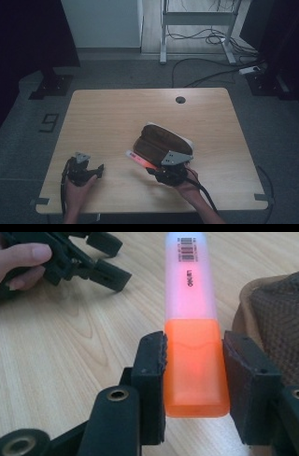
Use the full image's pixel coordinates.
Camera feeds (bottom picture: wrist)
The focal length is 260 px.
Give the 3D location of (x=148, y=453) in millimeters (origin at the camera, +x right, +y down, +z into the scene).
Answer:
(0, 71, 170)

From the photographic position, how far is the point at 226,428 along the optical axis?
0.171 metres

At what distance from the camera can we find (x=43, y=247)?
23.3 centimetres

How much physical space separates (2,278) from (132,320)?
0.437ft

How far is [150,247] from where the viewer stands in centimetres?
35.2

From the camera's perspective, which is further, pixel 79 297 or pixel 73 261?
pixel 79 297

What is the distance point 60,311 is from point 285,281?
0.221 metres

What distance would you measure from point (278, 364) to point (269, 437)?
0.087 meters

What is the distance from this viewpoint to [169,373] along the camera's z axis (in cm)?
9.1

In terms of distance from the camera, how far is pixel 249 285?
0.199m

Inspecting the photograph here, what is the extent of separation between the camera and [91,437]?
57 millimetres

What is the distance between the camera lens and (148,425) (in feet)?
0.261

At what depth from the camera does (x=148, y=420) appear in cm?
7.9

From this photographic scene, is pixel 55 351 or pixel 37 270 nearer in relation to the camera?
pixel 55 351

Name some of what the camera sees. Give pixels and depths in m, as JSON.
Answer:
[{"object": "orange highlighter", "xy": [192, 338], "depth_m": 0.098}]

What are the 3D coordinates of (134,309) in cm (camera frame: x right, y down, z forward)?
(-1.5, -3.6, 26.9)

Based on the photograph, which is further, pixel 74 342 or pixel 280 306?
pixel 74 342

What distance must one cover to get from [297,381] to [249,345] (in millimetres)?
74
